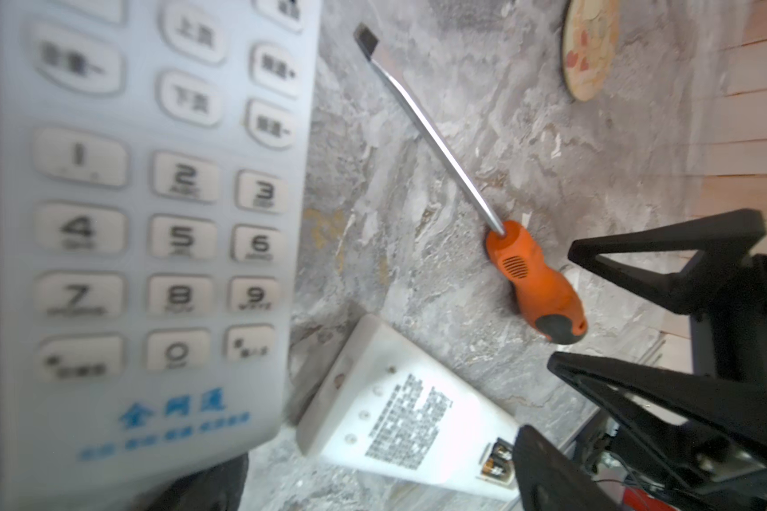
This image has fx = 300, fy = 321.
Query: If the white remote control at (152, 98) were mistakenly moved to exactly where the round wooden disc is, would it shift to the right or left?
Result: Right
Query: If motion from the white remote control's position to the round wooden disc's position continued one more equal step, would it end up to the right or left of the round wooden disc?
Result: Right
